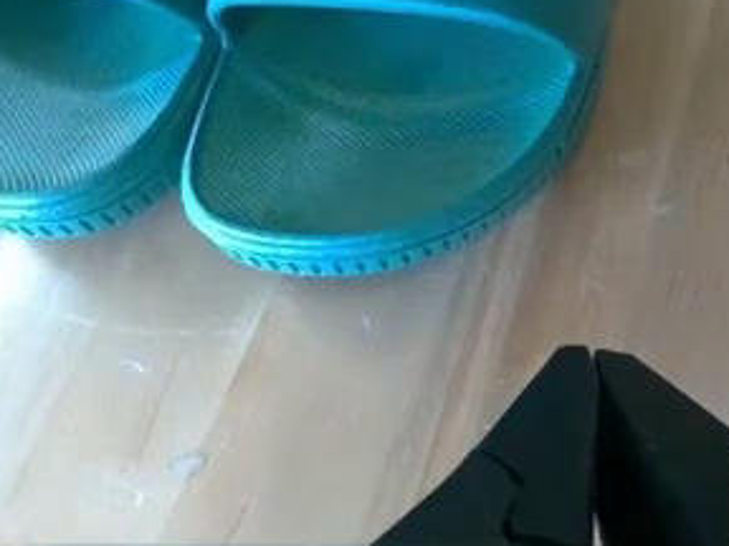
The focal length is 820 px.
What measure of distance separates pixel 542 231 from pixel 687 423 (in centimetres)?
13.5

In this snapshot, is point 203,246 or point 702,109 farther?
point 203,246

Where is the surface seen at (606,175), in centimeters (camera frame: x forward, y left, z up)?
(20.9, -6.4, 2.6)

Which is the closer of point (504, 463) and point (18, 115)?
point (504, 463)

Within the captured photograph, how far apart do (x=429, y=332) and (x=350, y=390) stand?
2.4 cm

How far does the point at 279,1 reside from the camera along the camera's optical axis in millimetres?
200

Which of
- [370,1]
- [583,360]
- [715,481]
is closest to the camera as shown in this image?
[715,481]

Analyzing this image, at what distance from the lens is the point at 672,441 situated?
73 mm

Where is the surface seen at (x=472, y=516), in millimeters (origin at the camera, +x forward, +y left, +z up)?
(62, -8, -18)

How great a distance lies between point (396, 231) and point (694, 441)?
12.9 cm

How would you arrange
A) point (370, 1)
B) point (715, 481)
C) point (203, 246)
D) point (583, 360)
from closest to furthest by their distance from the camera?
point (715, 481) < point (583, 360) < point (370, 1) < point (203, 246)

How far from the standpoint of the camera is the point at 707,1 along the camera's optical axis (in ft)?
0.725

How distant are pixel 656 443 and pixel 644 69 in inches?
6.73

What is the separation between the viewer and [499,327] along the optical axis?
0.202 meters

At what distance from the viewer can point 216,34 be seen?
229 millimetres

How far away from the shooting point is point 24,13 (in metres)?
0.266

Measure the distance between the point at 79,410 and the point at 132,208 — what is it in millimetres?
54

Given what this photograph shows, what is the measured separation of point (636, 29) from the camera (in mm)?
224

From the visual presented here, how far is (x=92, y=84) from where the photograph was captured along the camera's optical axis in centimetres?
25.3

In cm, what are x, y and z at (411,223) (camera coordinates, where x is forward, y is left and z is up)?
(19.7, -1.2, 1.2)

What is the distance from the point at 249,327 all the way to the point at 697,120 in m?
0.131

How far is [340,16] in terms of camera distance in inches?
9.14

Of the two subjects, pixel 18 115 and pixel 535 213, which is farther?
pixel 18 115
